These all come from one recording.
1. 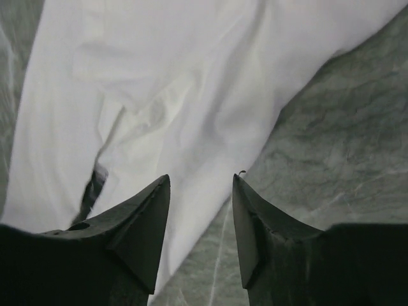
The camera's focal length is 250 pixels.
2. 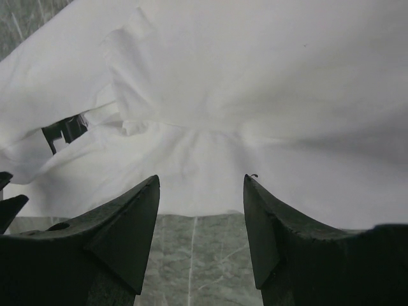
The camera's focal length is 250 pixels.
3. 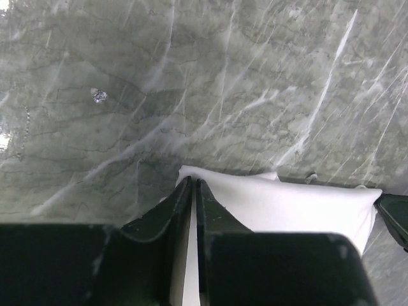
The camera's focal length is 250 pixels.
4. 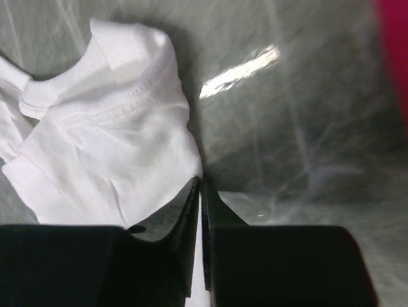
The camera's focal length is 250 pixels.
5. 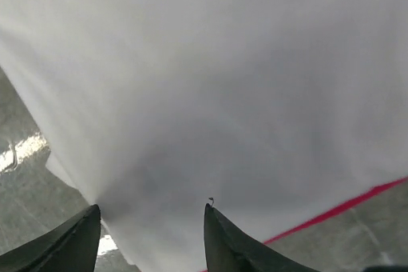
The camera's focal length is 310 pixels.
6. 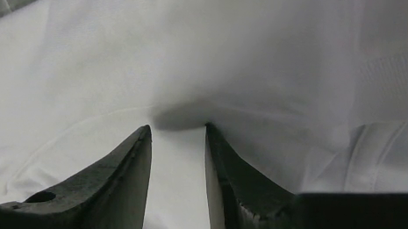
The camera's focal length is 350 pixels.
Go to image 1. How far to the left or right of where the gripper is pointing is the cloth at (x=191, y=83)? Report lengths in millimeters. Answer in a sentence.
The sideways correction needed to align the end effector with the cloth at (x=191, y=83) is 9 millimeters left.

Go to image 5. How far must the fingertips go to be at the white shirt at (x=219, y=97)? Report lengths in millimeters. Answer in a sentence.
Measured from the fingertips, the white shirt at (x=219, y=97) is 75 millimeters away.

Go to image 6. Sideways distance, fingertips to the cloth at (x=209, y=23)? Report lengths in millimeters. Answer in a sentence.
The side offset from the fingertips to the cloth at (x=209, y=23) works out to 12 millimeters right.

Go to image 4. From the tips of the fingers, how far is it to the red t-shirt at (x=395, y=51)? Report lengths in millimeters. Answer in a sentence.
Distance from the claw tips to the red t-shirt at (x=395, y=51) is estimated at 108 millimeters.

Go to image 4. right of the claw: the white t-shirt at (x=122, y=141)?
no

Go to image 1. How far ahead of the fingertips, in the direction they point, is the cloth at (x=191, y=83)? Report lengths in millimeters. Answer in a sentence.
Depth-wise, along the approach, the cloth at (x=191, y=83) lies in front of the fingers by 83 millimeters.

